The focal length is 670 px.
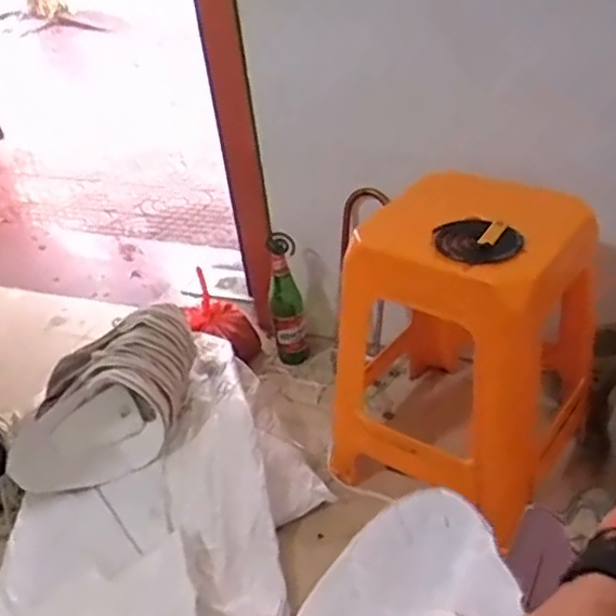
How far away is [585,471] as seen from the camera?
116.4cm

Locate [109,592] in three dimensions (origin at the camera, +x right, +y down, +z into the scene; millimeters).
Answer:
(-296, 427, 996)

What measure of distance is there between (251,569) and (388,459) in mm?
286

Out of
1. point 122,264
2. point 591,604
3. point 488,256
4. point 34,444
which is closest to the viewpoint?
point 591,604

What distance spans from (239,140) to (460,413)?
72.0 cm

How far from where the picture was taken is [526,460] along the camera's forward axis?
1.04 m

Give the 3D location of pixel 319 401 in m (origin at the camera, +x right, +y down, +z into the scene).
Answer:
(0.027, 0.206, 1.464)

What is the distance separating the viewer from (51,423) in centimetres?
115.0

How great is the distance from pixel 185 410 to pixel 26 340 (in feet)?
2.40

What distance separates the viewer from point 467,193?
1143 millimetres

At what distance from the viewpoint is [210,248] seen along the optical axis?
2177 mm

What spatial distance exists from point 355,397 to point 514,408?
262mm

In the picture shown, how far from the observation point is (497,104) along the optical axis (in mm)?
1523

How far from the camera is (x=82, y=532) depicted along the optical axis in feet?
3.53

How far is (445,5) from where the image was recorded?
1.32 m

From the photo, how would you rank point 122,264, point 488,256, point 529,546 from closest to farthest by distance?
point 488,256, point 529,546, point 122,264

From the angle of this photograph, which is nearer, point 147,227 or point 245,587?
point 245,587

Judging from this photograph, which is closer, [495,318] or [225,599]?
[495,318]

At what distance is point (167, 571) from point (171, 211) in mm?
1718

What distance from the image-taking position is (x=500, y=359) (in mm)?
945

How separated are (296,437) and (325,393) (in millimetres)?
160

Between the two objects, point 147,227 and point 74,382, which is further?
point 147,227

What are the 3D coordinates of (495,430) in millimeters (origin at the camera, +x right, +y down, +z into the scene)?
(285, 187, 1000)
